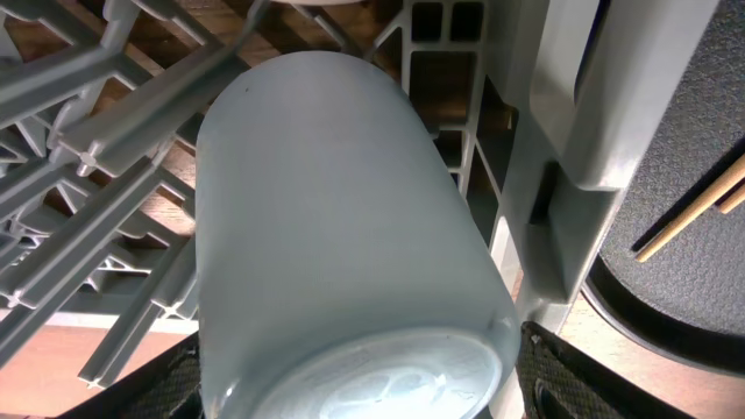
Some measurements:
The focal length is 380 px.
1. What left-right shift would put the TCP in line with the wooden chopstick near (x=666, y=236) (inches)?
5.9 inches to the right
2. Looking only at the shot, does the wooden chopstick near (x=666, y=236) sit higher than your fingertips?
yes
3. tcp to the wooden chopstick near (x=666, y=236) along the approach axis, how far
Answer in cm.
9.4 centimeters
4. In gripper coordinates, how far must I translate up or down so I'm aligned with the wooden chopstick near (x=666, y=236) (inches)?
0.9 inches down
